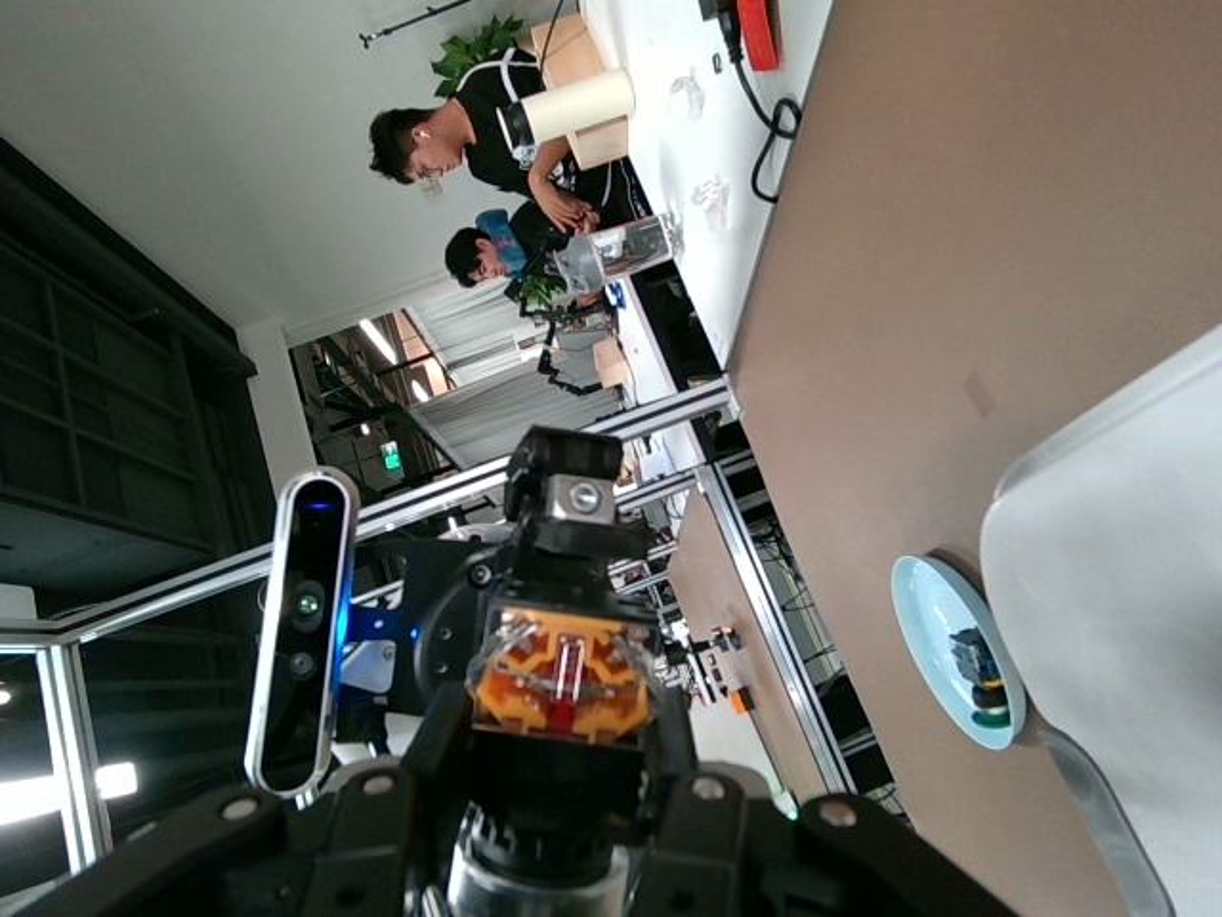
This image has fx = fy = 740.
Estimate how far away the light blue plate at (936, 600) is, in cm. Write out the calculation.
Actual size ≈ 17.6 cm
Opposite edges: (913, 556), (1007, 746)
Size in pixels = sqrt((1007 - 913)^2 + (746 - 556)^2) = 212 px
Depth = focal length * actual size / size in pixels = 740 * 17.6 / 212 = 61.4 cm
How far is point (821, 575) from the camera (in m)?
1.082
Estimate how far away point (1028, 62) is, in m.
0.371
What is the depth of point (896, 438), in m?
0.678
